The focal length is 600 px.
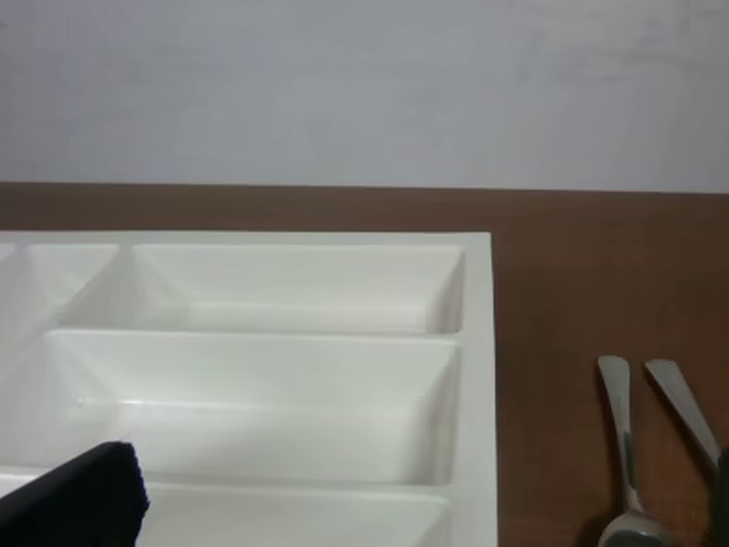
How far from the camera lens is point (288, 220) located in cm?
58.1

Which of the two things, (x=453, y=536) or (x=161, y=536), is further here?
(x=161, y=536)

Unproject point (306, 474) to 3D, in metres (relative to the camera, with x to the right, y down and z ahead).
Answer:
(-0.029, 0.104, 0.316)

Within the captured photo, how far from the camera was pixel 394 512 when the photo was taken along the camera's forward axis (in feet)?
0.780

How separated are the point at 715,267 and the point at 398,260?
0.257 metres

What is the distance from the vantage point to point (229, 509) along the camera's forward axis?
251 millimetres

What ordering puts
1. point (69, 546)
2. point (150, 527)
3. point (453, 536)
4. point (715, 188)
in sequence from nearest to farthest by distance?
point (69, 546)
point (453, 536)
point (150, 527)
point (715, 188)

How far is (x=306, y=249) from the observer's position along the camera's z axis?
421 mm

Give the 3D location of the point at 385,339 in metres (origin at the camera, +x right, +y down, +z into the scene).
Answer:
(0.012, 0.036, 0.325)

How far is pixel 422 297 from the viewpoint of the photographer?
421 mm

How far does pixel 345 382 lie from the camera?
342mm

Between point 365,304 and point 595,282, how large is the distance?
0.581 ft

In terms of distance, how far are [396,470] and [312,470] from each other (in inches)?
1.74

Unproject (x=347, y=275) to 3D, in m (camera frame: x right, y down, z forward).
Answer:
(-0.011, 0.001, 0.424)

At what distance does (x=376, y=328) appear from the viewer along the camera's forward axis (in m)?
0.421

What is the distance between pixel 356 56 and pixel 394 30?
4.5cm

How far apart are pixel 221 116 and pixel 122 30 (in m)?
0.124

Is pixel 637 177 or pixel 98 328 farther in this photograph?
pixel 637 177

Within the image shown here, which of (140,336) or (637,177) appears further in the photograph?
(637,177)

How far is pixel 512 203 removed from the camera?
0.577m

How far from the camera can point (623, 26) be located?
50.6 centimetres

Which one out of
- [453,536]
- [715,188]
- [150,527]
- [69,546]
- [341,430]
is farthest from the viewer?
[715,188]

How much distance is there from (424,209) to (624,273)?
203mm
